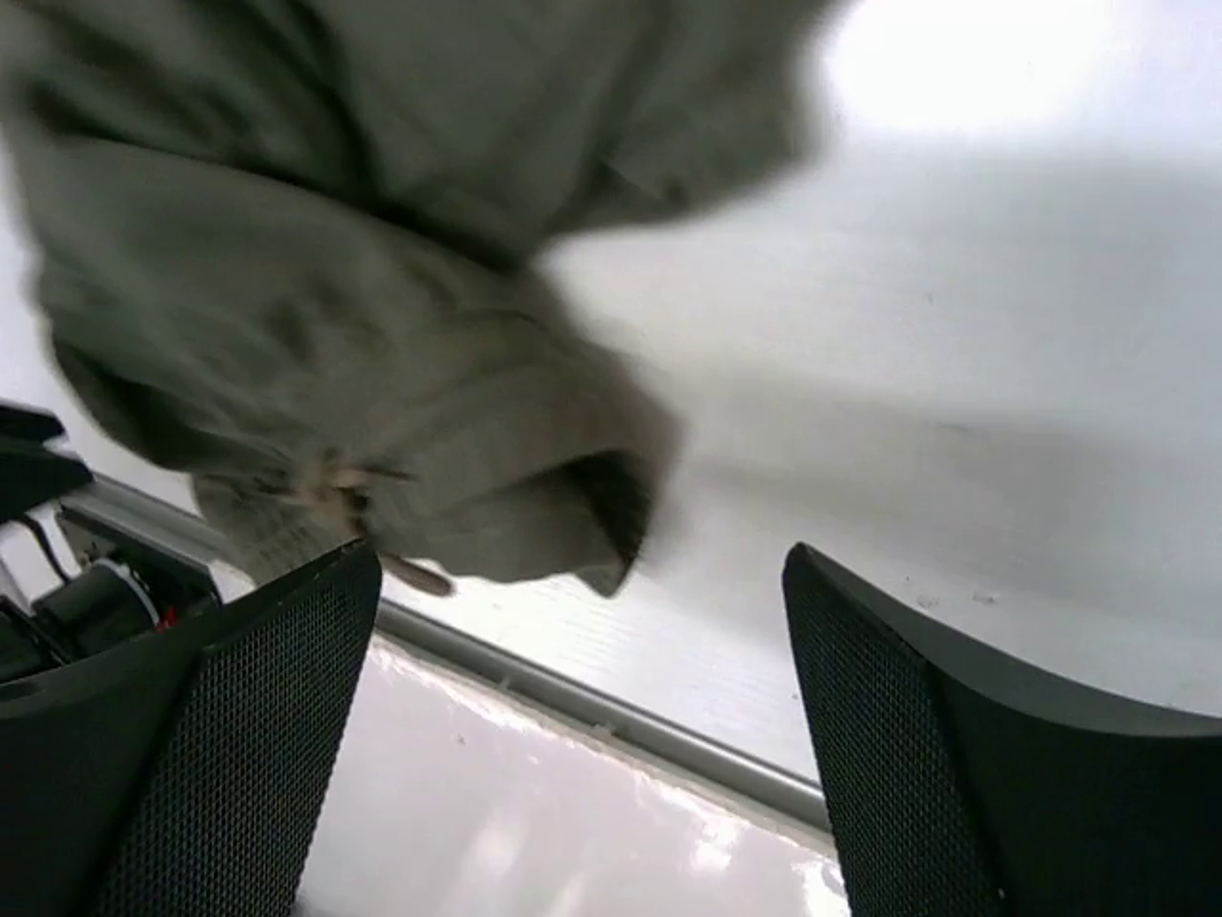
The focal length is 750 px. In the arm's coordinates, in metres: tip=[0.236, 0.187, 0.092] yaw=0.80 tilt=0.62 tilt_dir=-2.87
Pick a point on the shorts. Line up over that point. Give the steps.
Shorts: at (325, 325)
Where the gripper would land: (744, 390)
Offset right in the image ≈ -0.101 m
Offset up in the image ≈ 0.016 m
Image right, in the arm's axes = (cos(yaw), sin(yaw)) = (cos(0.80), sin(0.80)) = (0.697, 0.717)
Image up, in the arm's axes = (-sin(yaw), cos(yaw)) = (-0.717, 0.697)
Move = offset right * image right + offset up * image up = -0.101 * (0.697, 0.717) + 0.016 * (-0.717, 0.697) = (-0.082, -0.061) m
New position = tip + move = (0.236, 0.187) + (-0.082, -0.061) = (0.154, 0.126) m
Distance to move = sqrt((-0.082)^2 + (-0.061)^2) = 0.102 m
Already lined up (within 0.02 m)? 0.102 >= 0.02, so no
